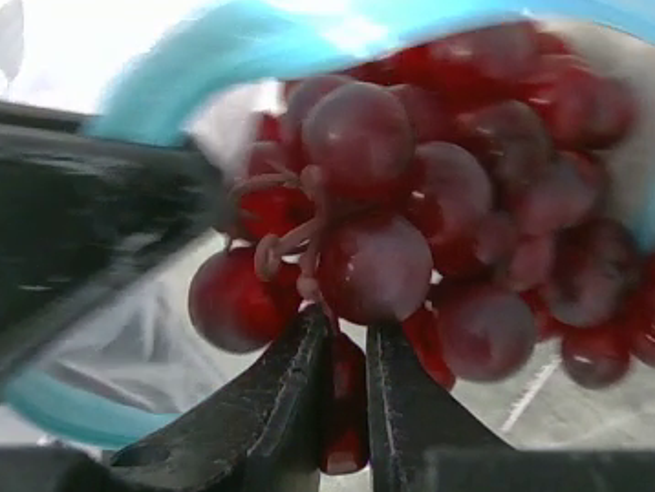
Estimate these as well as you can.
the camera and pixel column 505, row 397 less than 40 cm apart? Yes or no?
yes

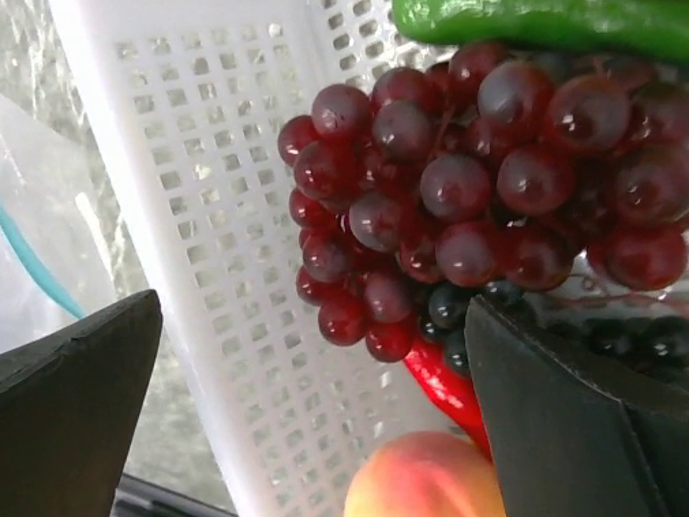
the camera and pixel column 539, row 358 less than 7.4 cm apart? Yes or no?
no

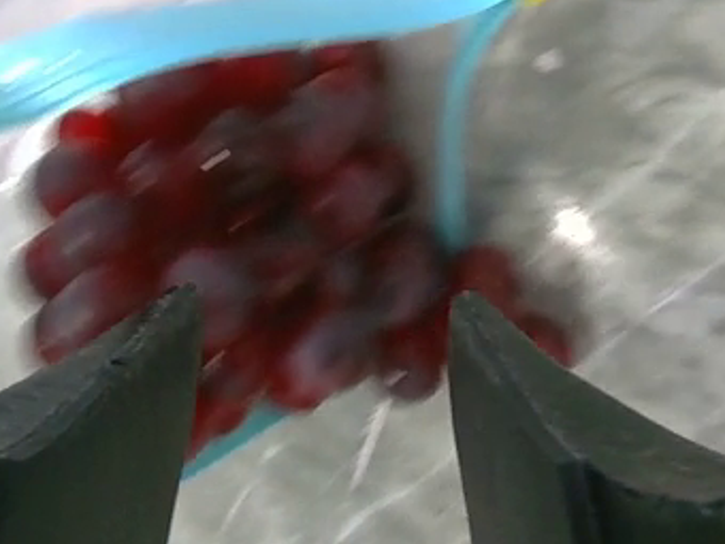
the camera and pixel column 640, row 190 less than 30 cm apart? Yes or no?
yes

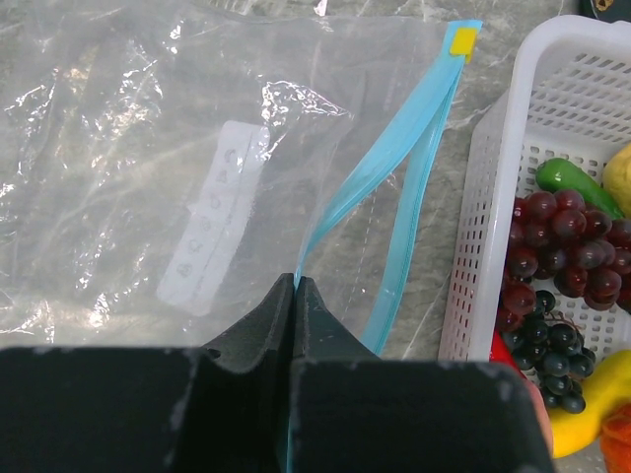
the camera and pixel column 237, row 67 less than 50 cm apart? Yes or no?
yes

